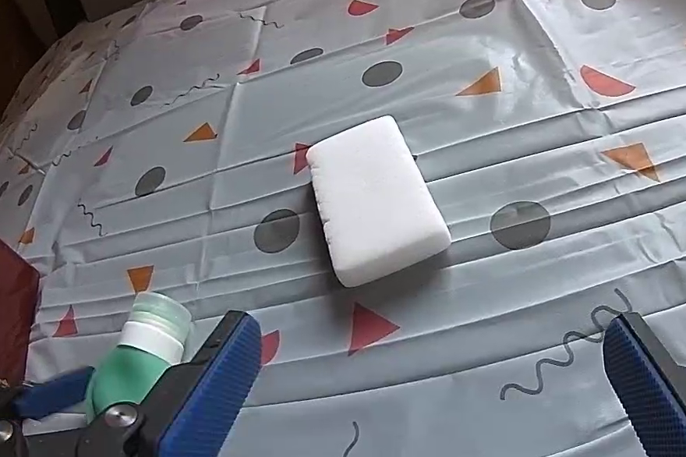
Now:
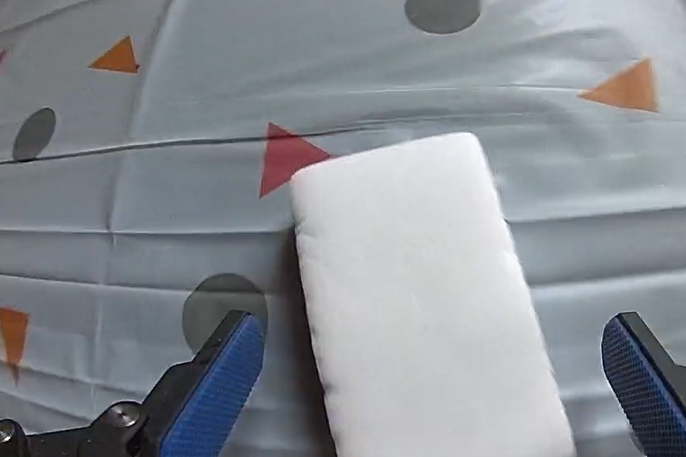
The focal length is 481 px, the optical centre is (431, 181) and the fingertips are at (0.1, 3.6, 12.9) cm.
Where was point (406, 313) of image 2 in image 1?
[359, 184]
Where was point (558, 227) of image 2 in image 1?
[444, 153]
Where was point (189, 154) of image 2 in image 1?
[253, 166]
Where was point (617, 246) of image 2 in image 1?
[477, 154]
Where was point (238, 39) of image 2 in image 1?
[274, 111]
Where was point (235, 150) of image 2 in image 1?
[278, 159]
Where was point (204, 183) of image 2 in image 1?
[263, 176]
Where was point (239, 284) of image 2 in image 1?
[285, 213]
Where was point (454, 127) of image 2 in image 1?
[383, 117]
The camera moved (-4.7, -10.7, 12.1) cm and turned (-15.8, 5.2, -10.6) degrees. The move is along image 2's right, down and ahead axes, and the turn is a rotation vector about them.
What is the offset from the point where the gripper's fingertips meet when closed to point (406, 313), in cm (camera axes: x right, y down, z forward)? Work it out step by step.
Same point in image 1: (359, 184)
Lens distortion: small
Corrected for the turn = (359, 184) rotated by (15.8, -5.2, 10.6) degrees = (323, 29)
Parallax in y = 29 - 313 = -284 px
Pixels from centre = 29 - 181 = -152 px
Depth = (focal length * move down - pixels from centre * move ahead) / parallax = (481 * (-10.7) - (-152) * 12.1) / (-284) = (-5146.7 - (-1839.2)) / (-284) = -3307.5 / (-284) = 11.6 cm
Right of the camera = (x - centre x) * depth / focal length = (406 - 431) * 11.6 / 481 = -0.6 cm
Down from the camera = (y - centre y) * depth / focal length = (313 - 181) * 11.6 / 481 = 3.2 cm
From the fingertips = (right, down, depth) - fingertips = (-0.6, 3.2, 11.6) - (0.1, 3.6, 12.9) = (-0.7, -0.4, -1.3) cm
Is that point where the fingertips would close? yes
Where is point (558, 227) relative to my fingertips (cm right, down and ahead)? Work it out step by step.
Same point in image 1: (444, 153)
Lens distortion: small
Corrected for the turn = (444, 153) rotated by (15.8, -5.2, 10.6) degrees = (418, 14)
Parallax in y = 14 - 227 = -213 px
Pixels from centre = 14 - 181 = -167 px
Depth = (focal length * move down - pixels from centre * move ahead) / parallax = (481 * (-10.7) - (-167) * 12.1) / (-213) = (-5146.7 - (-2020.7)) / (-213) = -3126 / (-213) = 14.7 cm
Right of the camera = (x - centre x) * depth / focal length = (558 - 431) * 14.7 / 481 = 3.9 cm
Down from the camera = (y - centre y) * depth / focal length = (227 - 181) * 14.7 / 481 = 1.4 cm
From the fingertips = (right, down, depth) - fingertips = (3.9, 1.4, 14.7) - (0.1, 3.6, 12.9) = (3.8, -2.2, 1.8) cm
Is that point where the fingertips would close? no
